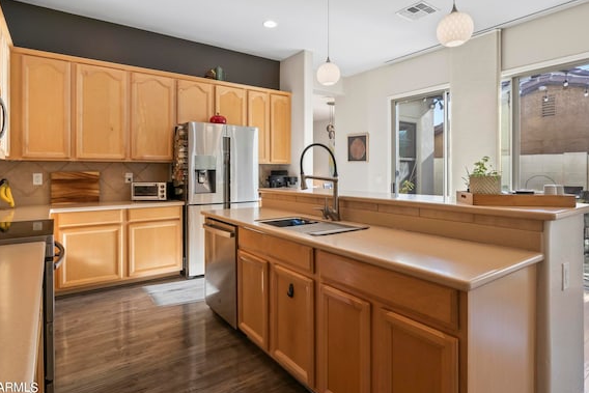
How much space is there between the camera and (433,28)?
4.26 m

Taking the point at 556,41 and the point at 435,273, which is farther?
the point at 556,41

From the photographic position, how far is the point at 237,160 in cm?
447

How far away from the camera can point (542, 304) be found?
149 cm

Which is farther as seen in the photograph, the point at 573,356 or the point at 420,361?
the point at 573,356

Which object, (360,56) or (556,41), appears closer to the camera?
(556,41)

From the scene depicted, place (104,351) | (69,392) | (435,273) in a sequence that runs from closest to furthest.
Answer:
(435,273) → (69,392) → (104,351)

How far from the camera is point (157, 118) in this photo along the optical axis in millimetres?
4167

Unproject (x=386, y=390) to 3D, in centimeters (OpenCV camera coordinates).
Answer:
(37, 79, 148)

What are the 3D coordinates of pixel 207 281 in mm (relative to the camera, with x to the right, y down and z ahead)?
(-733, 718, 3054)

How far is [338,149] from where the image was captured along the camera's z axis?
22.0 feet

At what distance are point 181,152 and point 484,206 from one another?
10.8 feet

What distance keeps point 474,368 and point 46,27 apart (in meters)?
4.75

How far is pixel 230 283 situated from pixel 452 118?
144 inches

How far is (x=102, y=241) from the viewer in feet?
12.0

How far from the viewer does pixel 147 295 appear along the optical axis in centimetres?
363

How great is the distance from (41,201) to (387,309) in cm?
389

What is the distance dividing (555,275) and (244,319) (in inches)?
73.8

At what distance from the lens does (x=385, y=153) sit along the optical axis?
5849 mm

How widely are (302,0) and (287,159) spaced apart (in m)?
2.28

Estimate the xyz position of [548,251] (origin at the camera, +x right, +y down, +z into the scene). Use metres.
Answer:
(1.04, 0.23, 1.48)

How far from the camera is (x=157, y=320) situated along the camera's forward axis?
3002 millimetres

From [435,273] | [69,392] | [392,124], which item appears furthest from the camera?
[392,124]
